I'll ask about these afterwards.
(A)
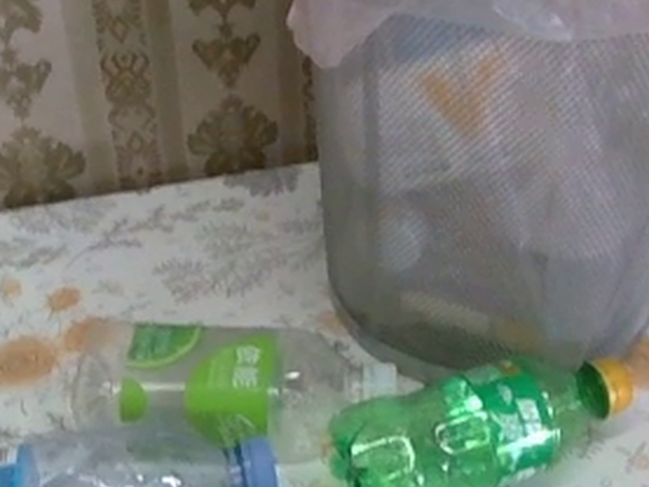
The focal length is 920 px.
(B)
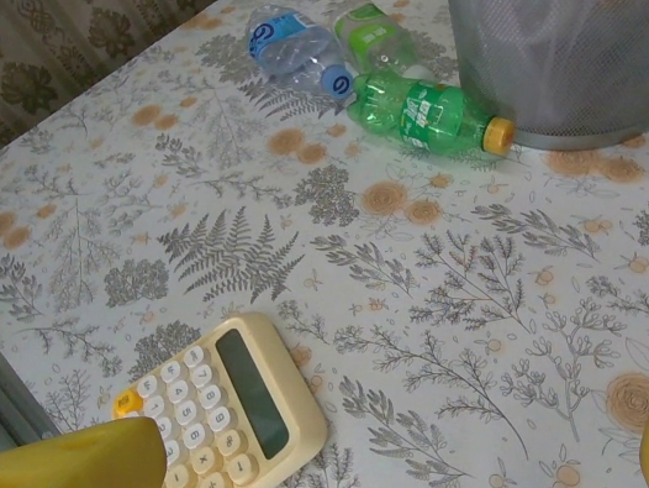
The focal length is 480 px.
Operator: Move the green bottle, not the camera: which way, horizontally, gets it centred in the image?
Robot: left
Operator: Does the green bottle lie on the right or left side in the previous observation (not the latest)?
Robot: right
